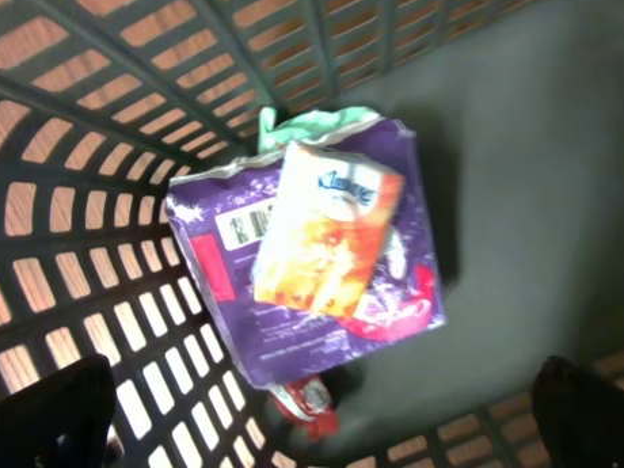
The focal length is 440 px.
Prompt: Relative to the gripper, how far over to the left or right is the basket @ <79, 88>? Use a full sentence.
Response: The left/right gap between the gripper fingers and the basket @ <79, 88> measures 9.0 cm left.

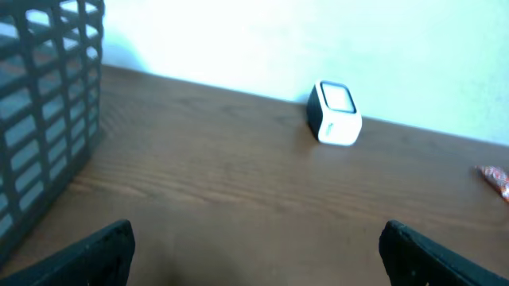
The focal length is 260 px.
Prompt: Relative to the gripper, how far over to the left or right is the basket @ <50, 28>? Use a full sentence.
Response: The left/right gap between the gripper fingers and the basket @ <50, 28> measures 14.8 cm left.

